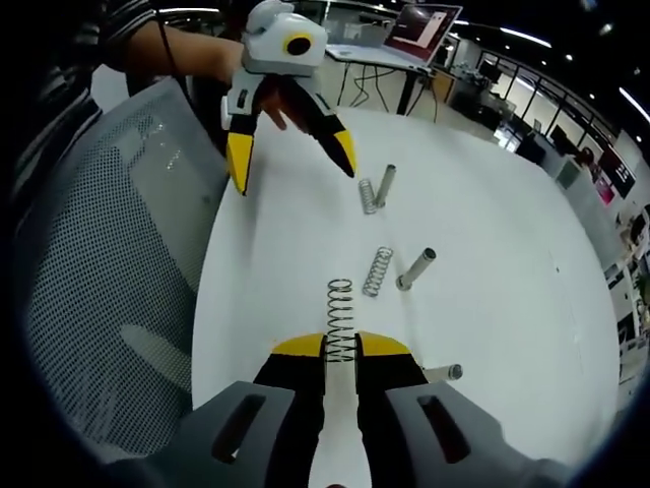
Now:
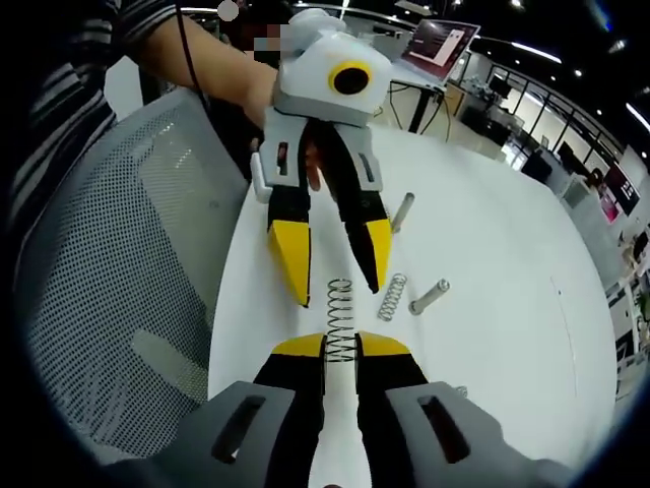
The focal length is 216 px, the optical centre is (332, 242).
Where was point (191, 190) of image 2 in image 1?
[174, 177]
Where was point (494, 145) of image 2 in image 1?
[486, 131]
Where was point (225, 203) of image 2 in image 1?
[209, 189]
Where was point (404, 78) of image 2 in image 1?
[387, 61]
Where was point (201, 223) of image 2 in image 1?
[185, 208]
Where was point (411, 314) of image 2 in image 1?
[399, 290]
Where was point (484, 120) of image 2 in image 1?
[475, 105]
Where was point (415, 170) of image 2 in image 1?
[400, 149]
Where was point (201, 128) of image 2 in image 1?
[183, 117]
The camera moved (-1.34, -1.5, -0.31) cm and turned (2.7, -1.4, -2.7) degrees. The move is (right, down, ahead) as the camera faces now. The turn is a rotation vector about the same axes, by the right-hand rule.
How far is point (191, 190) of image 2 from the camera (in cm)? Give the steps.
In image 1: (174, 177)
Lens distortion: too large to triangulate
Depth: about 19.8 cm
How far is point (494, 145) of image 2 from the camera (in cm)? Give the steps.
In image 1: (486, 131)
Lens distortion: too large to triangulate
Depth: about 309.5 cm
